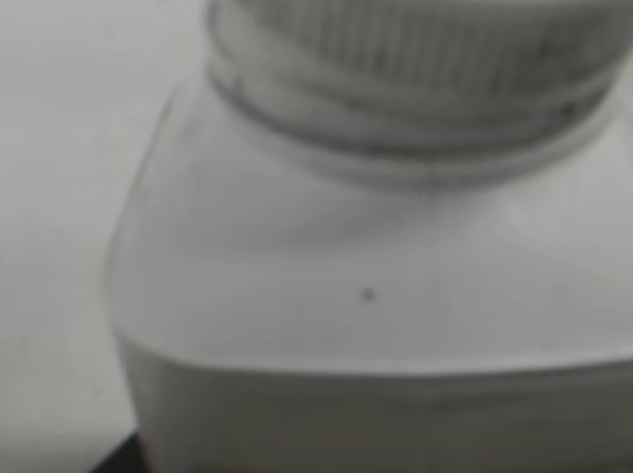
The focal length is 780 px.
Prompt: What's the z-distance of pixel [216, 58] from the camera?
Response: 30.1 cm

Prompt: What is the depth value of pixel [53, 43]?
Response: 31.7 cm

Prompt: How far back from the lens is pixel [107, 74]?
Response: 29.8 cm

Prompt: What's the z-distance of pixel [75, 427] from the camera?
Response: 17.1 cm

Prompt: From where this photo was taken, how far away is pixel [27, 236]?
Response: 22.3 cm

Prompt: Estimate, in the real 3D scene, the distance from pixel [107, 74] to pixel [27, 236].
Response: 9.7 cm

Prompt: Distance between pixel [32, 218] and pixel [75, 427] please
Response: 7.8 cm

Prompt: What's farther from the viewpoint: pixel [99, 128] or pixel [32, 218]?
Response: pixel [99, 128]

